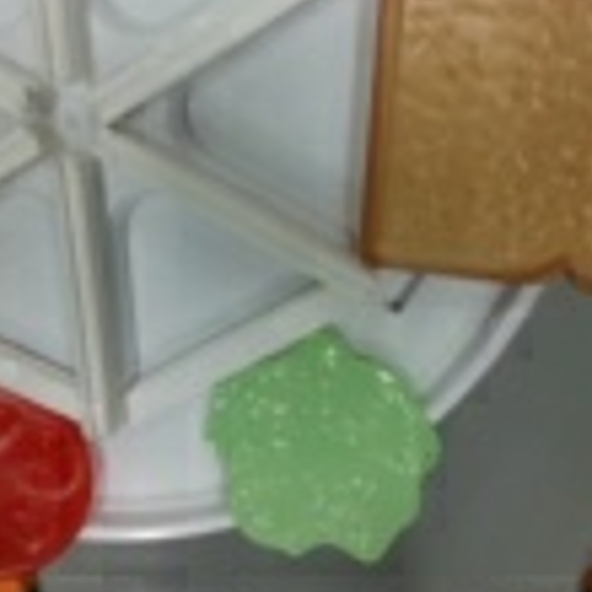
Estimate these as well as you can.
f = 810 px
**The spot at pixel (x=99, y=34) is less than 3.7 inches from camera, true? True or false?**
false

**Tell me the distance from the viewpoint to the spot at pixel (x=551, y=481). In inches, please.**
14.1 inches

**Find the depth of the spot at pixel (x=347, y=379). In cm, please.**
24.6 centimeters

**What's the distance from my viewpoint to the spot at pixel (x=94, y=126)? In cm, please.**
21.2 centimeters

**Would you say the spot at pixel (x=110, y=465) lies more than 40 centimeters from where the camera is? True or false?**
false

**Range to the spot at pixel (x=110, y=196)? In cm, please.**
22.6 centimeters

